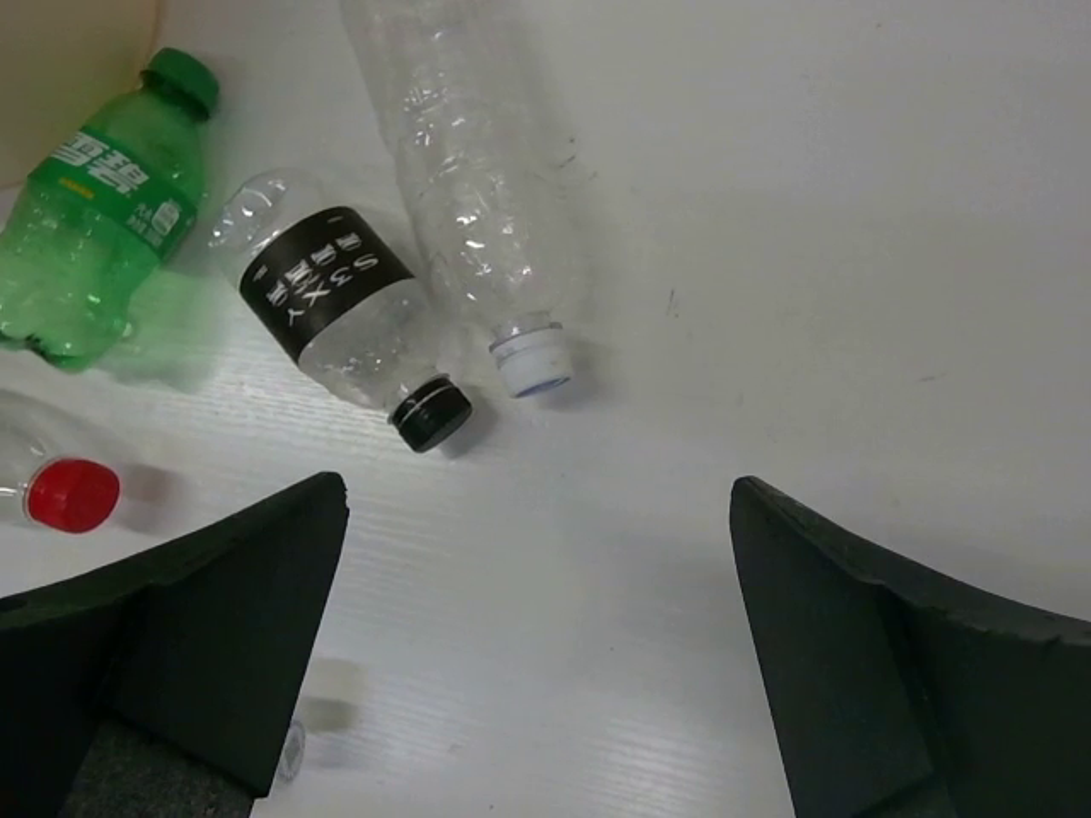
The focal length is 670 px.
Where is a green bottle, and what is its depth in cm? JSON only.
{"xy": [104, 212], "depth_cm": 28.6}
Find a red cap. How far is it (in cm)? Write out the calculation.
Pixel: (74, 495)
Edge pixels: (61, 529), (84, 461)
Span in the image = √((84 - 61)² + (529 - 461)²) = 72 px
Real span ≈ 3.0 cm
Depth = focal length · real span / span in the image = 670 · 3.0 / 72 = 27.9 cm
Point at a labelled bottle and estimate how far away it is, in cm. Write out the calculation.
Pixel: (328, 288)
Edge pixels: (292, 357), (402, 262)
Span in the image = √((402 - 292)² + (357 - 262)²) = 145 px
Real span ≈ 6.1 cm
Depth = focal length · real span / span in the image = 670 · 6.1 / 145 = 28.2 cm
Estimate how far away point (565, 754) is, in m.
0.30
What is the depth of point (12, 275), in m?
0.28
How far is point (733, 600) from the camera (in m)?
0.30
